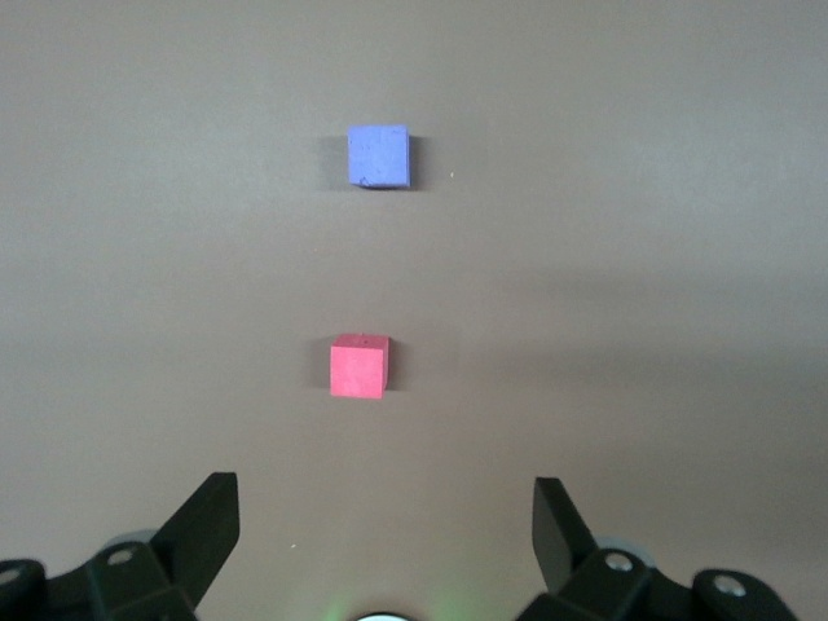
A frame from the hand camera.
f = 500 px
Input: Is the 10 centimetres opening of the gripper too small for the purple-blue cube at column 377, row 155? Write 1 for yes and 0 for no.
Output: 0
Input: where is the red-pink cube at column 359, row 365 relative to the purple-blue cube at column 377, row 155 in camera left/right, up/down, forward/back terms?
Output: left: 2.4 centimetres, down: 22.3 centimetres, forward: 4.7 centimetres
